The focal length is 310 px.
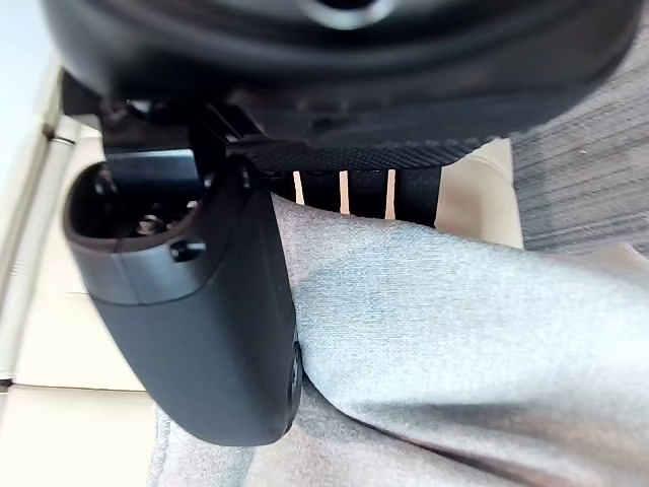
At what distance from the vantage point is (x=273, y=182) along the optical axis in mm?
96

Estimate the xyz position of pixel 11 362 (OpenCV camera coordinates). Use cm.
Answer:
(-63.2, 22.4, 58.4)

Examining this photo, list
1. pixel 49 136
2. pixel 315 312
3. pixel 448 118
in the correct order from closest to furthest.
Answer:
1. pixel 448 118
2. pixel 315 312
3. pixel 49 136

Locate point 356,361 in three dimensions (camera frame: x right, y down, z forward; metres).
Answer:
(0.008, 0.036, 0.097)

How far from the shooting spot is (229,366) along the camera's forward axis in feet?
0.197

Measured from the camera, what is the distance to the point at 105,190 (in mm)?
55

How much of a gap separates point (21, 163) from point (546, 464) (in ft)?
3.190

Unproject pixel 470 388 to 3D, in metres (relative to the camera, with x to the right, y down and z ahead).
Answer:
(0.048, 0.048, 0.106)

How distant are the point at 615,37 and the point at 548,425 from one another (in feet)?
0.402

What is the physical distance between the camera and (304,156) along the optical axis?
0.074 metres

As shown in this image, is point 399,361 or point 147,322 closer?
point 147,322

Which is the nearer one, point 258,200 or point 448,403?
point 258,200

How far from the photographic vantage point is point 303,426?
0.103 m

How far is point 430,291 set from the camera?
9.6cm

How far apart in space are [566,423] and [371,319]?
85mm

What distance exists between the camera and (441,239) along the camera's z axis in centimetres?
9.4

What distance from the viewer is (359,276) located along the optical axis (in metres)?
0.091

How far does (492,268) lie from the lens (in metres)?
0.100

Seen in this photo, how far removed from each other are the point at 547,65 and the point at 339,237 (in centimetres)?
6.0

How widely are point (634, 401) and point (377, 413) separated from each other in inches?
3.67

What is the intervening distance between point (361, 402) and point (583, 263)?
9.3 centimetres

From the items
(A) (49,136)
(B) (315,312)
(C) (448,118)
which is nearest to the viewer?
(C) (448,118)
